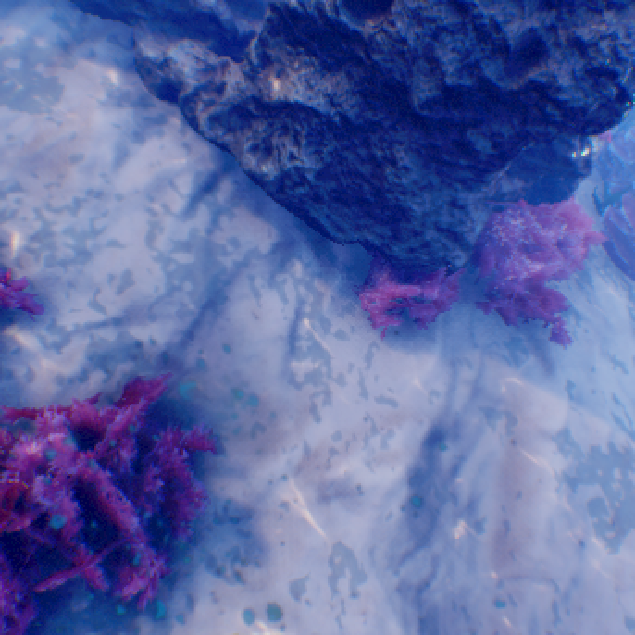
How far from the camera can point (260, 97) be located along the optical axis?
4.99 metres

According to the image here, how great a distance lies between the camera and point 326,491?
517 centimetres

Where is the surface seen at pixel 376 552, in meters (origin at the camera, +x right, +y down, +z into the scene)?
(0.52, 2.01, 5.10)

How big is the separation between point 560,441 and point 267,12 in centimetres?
503

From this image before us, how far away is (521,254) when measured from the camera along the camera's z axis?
668cm

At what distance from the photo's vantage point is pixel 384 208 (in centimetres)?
531

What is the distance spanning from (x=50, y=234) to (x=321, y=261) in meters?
2.49

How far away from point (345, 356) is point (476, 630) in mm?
2644

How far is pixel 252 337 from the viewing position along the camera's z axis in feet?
18.0

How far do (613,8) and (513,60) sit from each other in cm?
69

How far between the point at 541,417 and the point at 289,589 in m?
3.26

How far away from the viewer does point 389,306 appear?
5.81 m

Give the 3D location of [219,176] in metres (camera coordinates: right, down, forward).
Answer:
(-0.97, -1.40, 5.89)

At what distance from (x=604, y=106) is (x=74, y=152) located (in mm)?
4573

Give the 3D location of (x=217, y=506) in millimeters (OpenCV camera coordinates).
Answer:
(-777, 1481, 4700)

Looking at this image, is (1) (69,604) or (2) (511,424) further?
(2) (511,424)

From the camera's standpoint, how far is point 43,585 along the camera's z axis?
3.65 m

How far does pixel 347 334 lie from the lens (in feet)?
19.2

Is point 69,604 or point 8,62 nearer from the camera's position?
point 69,604

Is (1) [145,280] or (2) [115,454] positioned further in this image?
(1) [145,280]

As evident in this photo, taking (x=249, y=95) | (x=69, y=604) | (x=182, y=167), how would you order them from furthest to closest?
(x=182, y=167), (x=249, y=95), (x=69, y=604)

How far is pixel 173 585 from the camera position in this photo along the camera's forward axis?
14.0ft

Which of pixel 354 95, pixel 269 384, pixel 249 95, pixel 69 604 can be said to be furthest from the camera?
pixel 269 384
